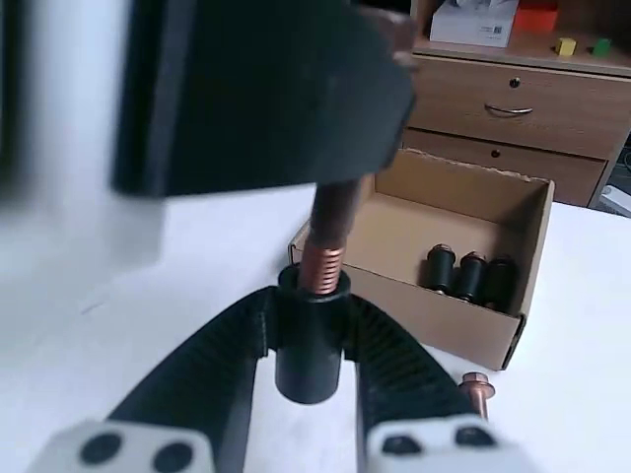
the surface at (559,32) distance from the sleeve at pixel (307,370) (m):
1.32
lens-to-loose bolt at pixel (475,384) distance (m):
0.26
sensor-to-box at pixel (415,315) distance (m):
0.29
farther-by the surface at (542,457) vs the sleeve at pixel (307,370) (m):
0.11
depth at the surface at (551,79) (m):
0.99
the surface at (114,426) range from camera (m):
0.08
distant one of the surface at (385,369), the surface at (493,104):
surface at (493,104)
